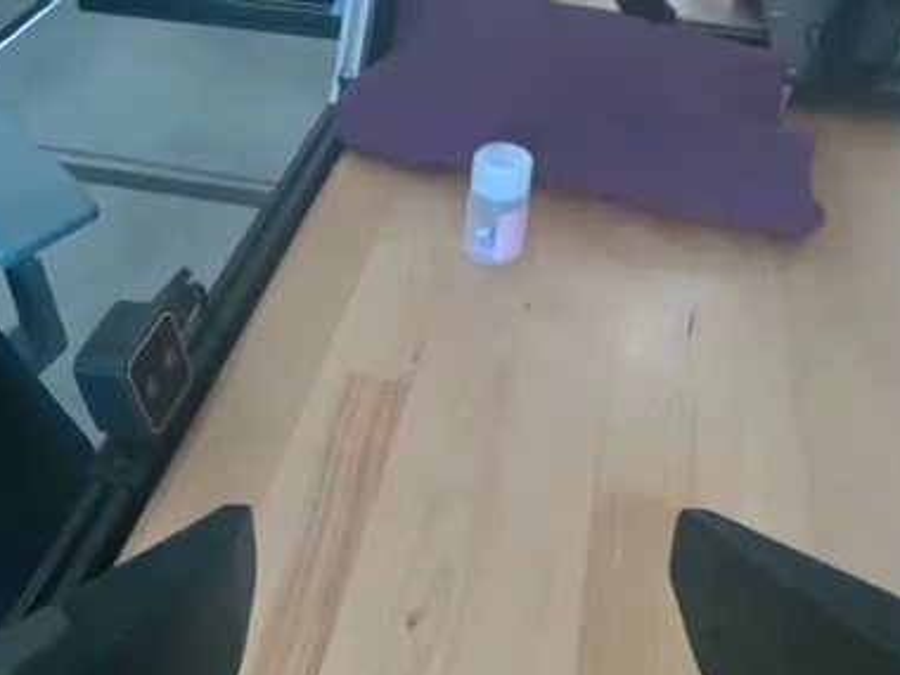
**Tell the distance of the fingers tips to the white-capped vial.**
33.5cm

